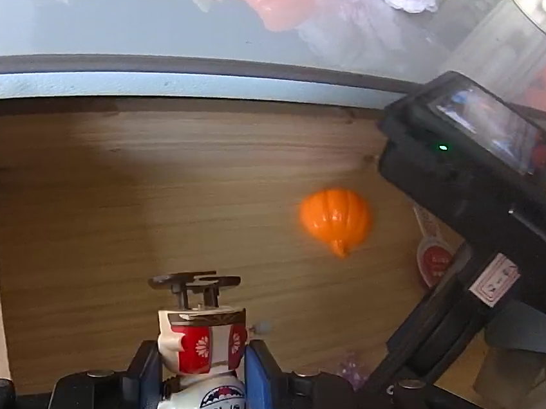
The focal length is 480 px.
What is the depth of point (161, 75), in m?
0.157
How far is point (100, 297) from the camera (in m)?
0.280
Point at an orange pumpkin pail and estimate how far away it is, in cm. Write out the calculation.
Position in the image: (335, 216)
Edges: (310, 195), (364, 239)
Size in the image = sqrt((364 - 310)**2 + (239 - 195)**2) = 70 px
True size ~ 5.4 cm
Depth = focal length * true size / size in the image = 480 * 5.4 / 70 = 37.0 cm
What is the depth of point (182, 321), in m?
0.123
